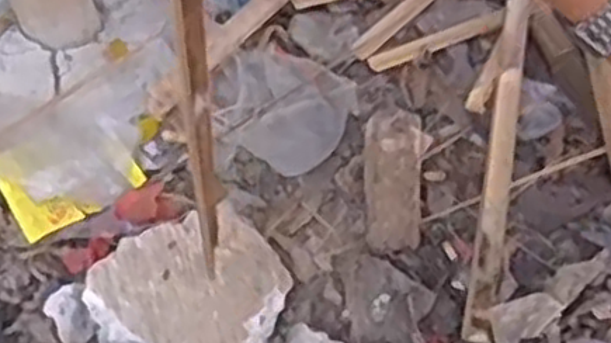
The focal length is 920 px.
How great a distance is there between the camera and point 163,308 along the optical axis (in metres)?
0.93

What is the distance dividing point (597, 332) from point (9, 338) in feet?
2.01

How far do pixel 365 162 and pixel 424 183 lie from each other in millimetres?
73

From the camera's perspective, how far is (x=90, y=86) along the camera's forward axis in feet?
3.61

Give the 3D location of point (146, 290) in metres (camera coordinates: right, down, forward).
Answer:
(-0.163, 0.123, 0.947)

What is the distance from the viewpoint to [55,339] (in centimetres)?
97.1

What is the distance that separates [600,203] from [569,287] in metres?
0.13

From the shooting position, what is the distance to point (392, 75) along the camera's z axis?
1.10 meters

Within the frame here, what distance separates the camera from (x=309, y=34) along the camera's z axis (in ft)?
3.79

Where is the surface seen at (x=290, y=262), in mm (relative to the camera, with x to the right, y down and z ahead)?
(-16, 99, 996)

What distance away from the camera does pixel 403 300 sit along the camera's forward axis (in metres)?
0.92

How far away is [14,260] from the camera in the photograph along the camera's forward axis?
1.04 m

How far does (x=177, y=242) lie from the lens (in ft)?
3.20

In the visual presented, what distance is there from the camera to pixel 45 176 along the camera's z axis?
3.390 ft

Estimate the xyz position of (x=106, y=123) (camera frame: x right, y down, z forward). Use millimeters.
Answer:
(-232, -56, 1080)

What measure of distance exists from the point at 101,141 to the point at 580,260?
55.2cm
